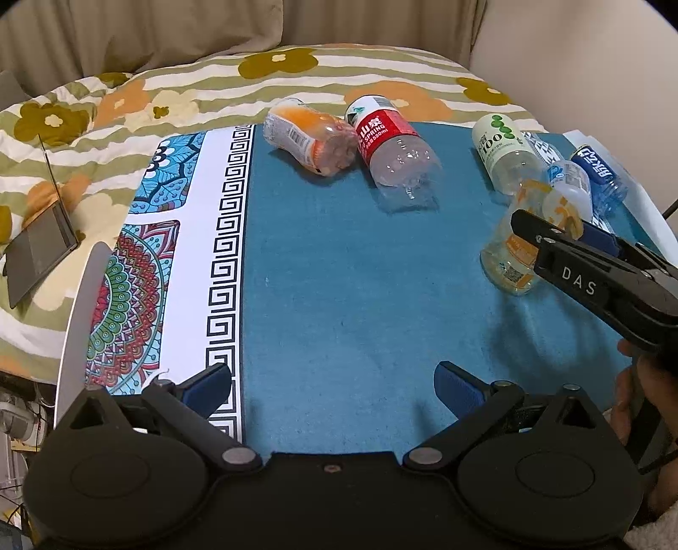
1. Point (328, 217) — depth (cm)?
~27.3 cm
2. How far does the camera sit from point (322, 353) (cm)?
~21.4 cm
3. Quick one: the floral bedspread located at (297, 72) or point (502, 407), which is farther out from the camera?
The floral bedspread located at (297, 72)
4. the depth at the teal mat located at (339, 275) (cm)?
~24.5 cm
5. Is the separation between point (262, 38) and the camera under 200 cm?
Yes
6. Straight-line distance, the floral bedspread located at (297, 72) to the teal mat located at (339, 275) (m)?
~0.869 m
